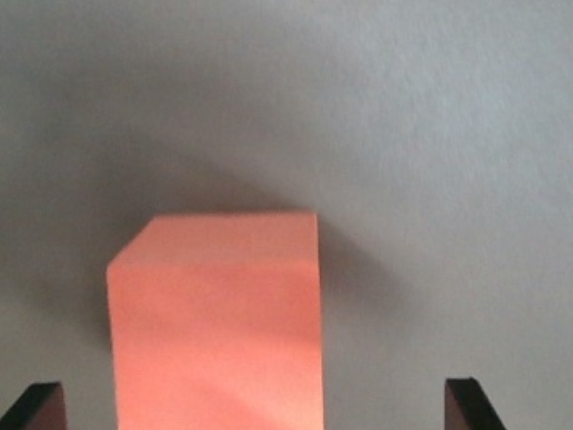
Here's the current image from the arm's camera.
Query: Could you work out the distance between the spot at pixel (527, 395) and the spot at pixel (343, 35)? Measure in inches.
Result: 6.2 inches
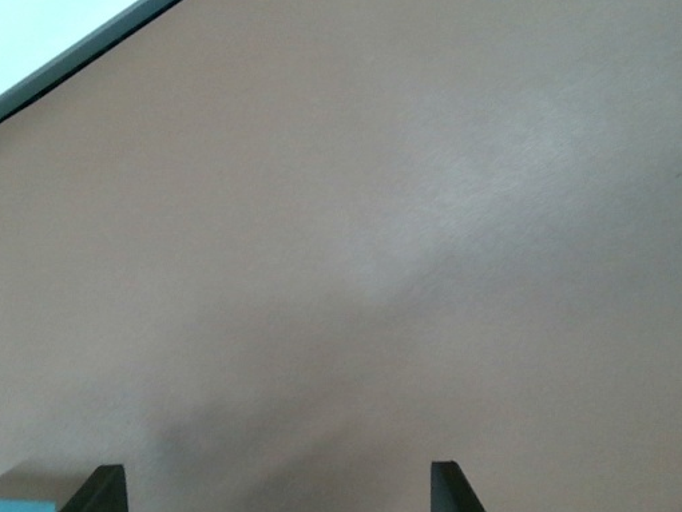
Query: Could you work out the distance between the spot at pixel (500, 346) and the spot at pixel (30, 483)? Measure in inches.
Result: 11.5 inches
